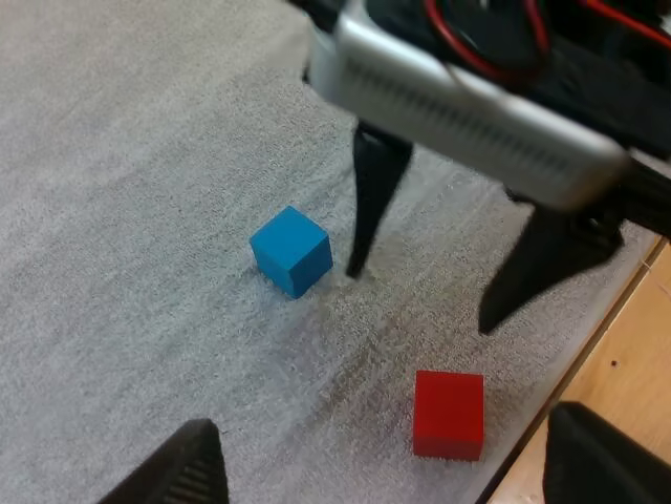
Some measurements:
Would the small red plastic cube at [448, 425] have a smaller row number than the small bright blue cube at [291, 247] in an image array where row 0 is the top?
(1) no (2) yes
1
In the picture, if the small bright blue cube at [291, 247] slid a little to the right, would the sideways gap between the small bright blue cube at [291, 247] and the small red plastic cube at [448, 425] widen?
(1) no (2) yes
1
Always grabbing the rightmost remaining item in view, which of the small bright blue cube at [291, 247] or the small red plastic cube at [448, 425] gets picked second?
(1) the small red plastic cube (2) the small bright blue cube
2
